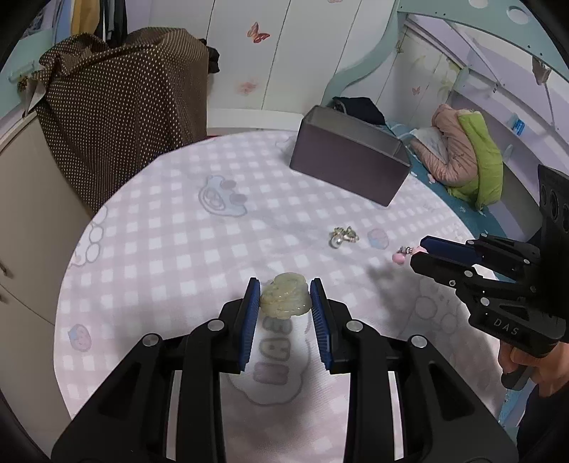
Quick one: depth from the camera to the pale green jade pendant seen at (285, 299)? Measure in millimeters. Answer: 120 millimeters
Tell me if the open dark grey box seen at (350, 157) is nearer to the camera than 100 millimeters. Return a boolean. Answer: false
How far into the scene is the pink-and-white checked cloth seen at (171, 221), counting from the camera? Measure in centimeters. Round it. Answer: 18 centimeters
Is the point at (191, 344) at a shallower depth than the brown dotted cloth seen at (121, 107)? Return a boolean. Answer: true
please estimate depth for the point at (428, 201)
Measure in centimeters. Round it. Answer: 31 centimeters
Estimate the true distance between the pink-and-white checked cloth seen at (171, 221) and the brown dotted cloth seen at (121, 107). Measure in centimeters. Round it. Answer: 48 centimeters
